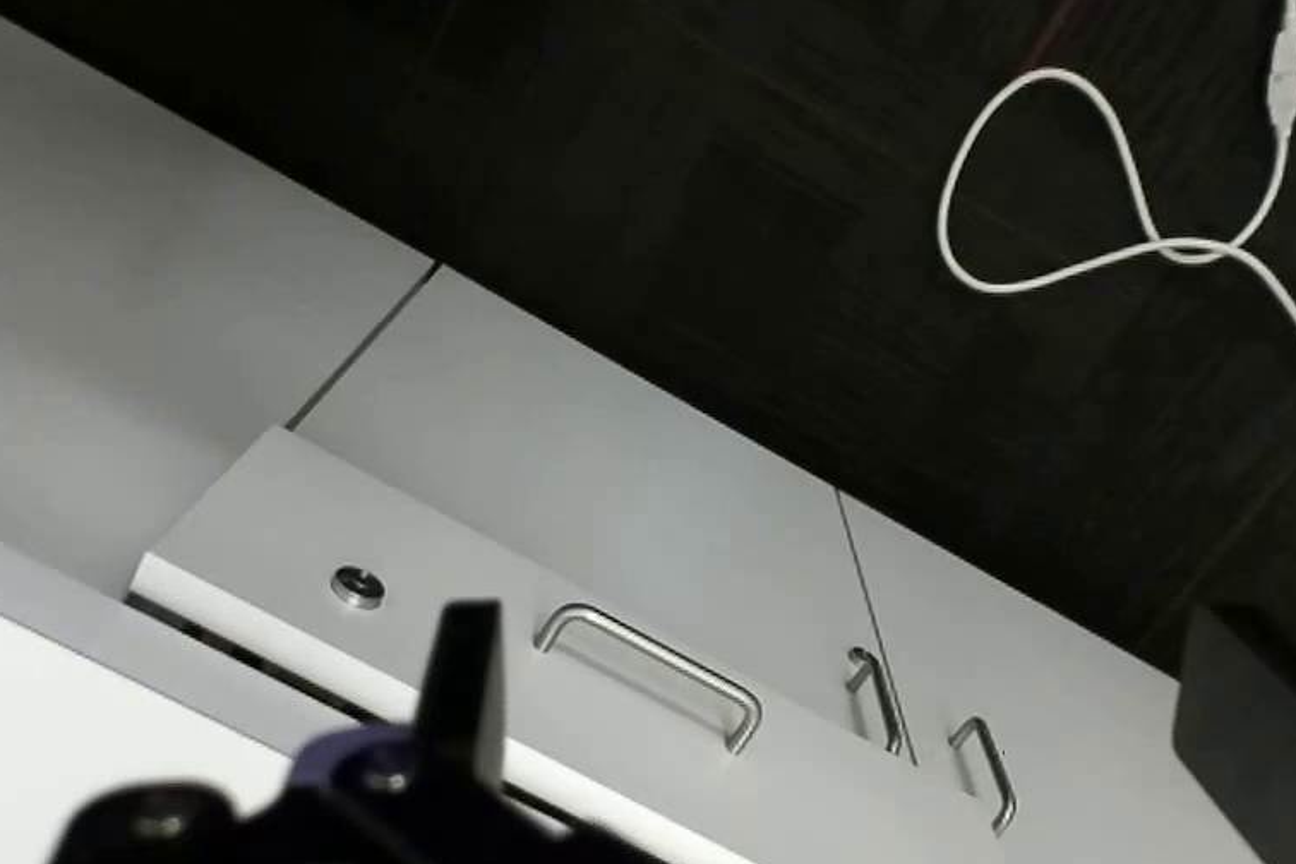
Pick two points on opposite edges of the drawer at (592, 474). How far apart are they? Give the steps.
Physical size: about 43.7 cm
Edge pixels: (369, 349), (873, 631)
Size in the image = sqrt((873 - 369)^2 + (631 - 349)^2) = 578 px
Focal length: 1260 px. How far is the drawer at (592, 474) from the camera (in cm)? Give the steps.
Distance = focal length * physical size / size in the image = 1260 * 43.7 / 578 = 95.3 cm
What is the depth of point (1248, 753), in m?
0.143
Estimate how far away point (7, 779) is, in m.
0.472
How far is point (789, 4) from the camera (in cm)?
118.2
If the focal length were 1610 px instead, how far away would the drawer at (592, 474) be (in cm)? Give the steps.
Distance = focal length * physical size / size in the image = 1610 * 43.7 / 578 = 121.7 cm
